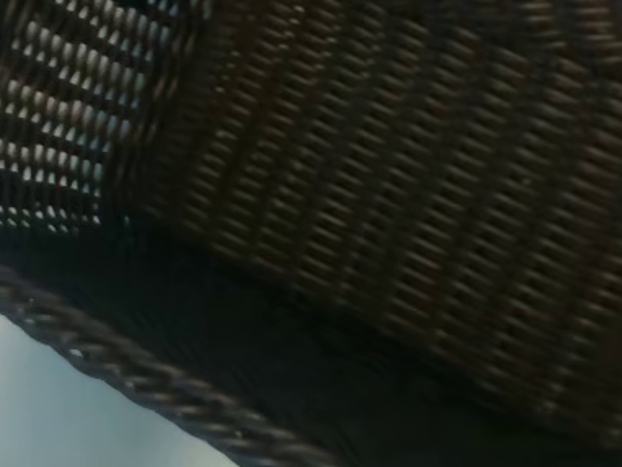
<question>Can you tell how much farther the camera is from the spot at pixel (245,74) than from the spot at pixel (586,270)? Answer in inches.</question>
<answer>I'd say 2.7 inches.</answer>
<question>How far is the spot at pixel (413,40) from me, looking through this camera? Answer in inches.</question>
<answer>13.4 inches.</answer>
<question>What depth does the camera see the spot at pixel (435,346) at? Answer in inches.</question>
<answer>I'd estimate 11.9 inches.</answer>
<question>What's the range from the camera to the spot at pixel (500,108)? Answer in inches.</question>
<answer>Somewhere near 12.6 inches.</answer>
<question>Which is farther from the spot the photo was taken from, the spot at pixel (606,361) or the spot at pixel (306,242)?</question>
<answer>The spot at pixel (306,242) sits farther back.</answer>
